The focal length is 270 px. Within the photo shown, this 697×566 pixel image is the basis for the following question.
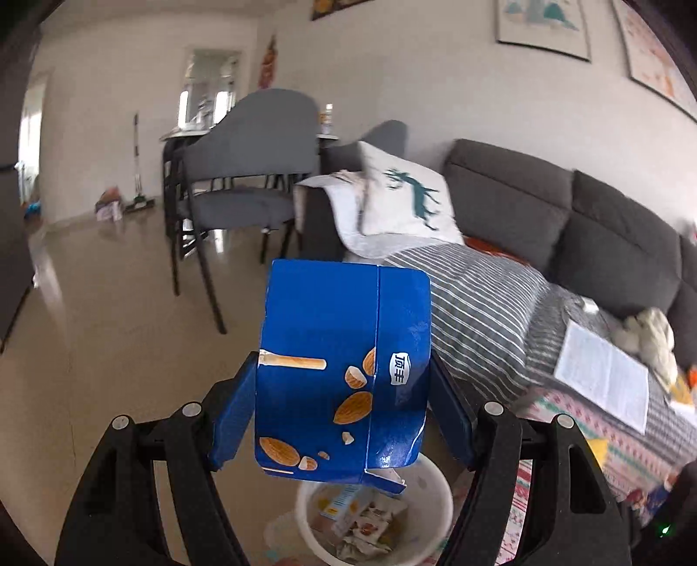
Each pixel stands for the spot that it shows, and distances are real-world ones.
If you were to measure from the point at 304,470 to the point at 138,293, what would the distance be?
1.348 m

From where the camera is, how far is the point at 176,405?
0.608 meters

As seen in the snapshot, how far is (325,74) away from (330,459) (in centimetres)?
228.0

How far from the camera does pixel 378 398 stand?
0.103 metres

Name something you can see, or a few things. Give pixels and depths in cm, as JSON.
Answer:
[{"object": "white bin", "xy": [436, 492], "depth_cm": 25.4}, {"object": "blue almond snack box", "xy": [344, 366], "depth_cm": 10.6}, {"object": "grey sofa", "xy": [566, 209], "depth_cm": 70.1}, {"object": "deer pillow", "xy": [405, 196], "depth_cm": 78.0}]

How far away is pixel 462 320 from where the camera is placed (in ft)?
1.759

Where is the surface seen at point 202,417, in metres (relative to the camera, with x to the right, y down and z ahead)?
(-0.045, 0.041, 0.070)

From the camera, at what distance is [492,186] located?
2.892 feet

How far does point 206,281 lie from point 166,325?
0.964ft

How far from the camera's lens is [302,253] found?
963 millimetres

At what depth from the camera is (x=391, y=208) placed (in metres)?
0.765

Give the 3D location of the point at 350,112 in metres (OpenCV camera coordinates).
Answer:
(0.047, -1.189, 1.535)

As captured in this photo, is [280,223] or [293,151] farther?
[280,223]

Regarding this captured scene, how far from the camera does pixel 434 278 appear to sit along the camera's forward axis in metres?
0.607

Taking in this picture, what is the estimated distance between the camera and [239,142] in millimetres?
629

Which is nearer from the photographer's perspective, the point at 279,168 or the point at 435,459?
the point at 435,459

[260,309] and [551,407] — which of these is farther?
[260,309]

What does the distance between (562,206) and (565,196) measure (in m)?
0.051
